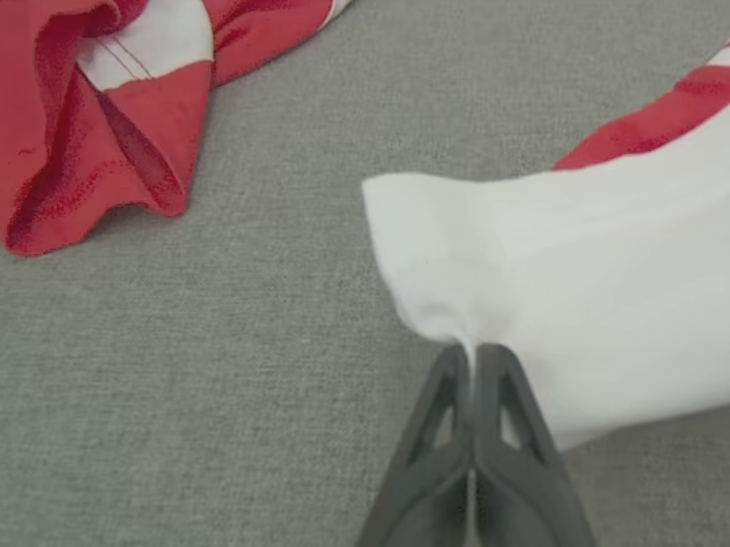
Q1. Camera-wise, the spot at pixel <330, 526> or the spot at pixel <371, 26>, which is closer?
A1. The spot at pixel <330, 526>.

Q2. Looking at this photo, what's the depth of the spot at pixel <54, 500>? Use millimeters.
A2. Approximately 150 millimetres.

Q3. Relative to the camera, is the spot at pixel <211, 46> farther off than the spot at pixel <77, 436>? True or false?
A3. true

Q4. Checking: how far is the spot at pixel <226, 115> from my camera right now? Use millimeters.
A4. Looks like 236 millimetres.

Q5. The spot at pixel <72, 282> — depth? Use millimeters.
A5. 192 millimetres from the camera.

